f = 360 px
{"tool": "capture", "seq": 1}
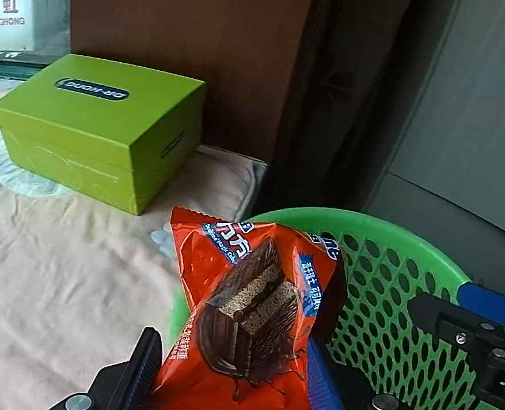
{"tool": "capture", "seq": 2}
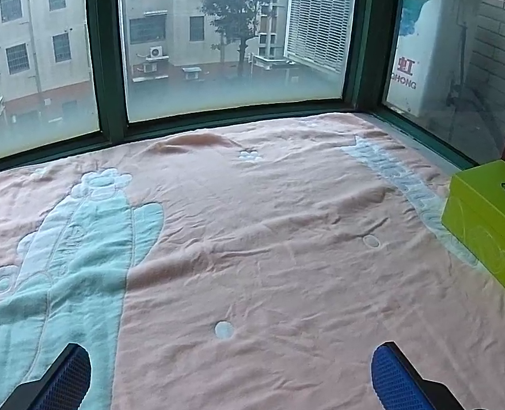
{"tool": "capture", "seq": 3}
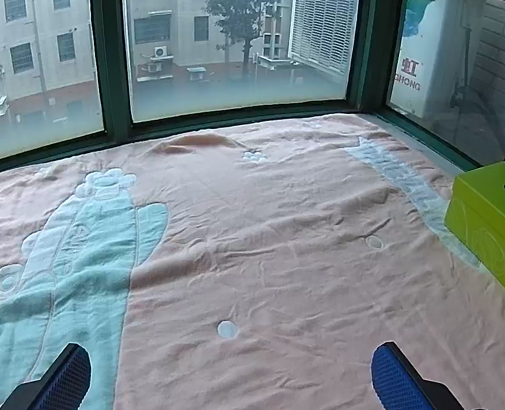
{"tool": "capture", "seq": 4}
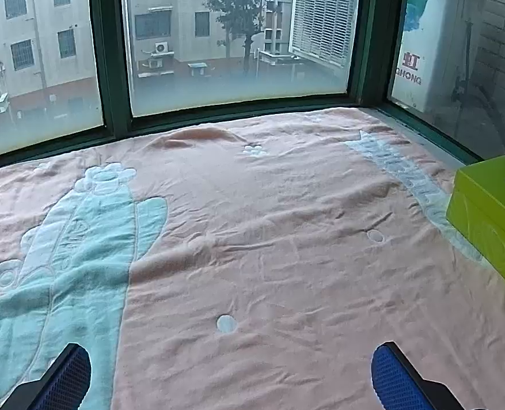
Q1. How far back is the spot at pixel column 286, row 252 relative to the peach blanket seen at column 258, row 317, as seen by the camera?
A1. 0.077 meters.

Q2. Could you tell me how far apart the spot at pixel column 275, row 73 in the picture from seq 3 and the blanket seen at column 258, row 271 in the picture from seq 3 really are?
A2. 0.548 meters.

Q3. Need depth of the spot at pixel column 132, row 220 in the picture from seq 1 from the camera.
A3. 0.332 meters.

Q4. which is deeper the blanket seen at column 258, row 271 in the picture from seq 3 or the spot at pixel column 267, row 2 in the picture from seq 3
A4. The spot at pixel column 267, row 2 in the picture from seq 3.

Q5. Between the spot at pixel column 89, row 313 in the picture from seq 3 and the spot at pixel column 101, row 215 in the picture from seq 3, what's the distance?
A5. 0.175 meters.

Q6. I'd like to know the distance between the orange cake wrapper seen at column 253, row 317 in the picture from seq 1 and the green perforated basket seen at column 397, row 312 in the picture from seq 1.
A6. 0.298 meters.

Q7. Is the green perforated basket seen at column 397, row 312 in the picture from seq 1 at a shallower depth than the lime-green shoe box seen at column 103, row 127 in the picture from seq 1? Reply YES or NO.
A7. NO.

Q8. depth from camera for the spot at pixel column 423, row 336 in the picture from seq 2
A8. 0.324 meters.

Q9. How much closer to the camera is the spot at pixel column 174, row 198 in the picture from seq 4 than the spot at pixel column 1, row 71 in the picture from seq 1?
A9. 0.092 meters.

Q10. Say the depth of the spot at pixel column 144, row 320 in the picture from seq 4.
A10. 0.321 meters.

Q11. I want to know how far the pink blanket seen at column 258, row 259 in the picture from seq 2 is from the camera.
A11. 0.409 meters.

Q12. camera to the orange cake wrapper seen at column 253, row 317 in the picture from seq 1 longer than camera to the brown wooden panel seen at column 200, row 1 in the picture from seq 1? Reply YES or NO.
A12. NO.

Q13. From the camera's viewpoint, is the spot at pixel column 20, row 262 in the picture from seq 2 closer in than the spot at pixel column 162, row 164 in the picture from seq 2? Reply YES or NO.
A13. YES.

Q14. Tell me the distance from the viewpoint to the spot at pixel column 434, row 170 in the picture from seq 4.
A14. 0.613 meters.

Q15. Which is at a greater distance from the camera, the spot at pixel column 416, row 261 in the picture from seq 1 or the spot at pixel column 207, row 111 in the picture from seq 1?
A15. The spot at pixel column 207, row 111 in the picture from seq 1.

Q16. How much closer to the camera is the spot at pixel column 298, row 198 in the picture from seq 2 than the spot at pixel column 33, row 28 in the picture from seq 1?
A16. 0.237 meters.

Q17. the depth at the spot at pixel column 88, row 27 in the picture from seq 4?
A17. 0.541 meters.

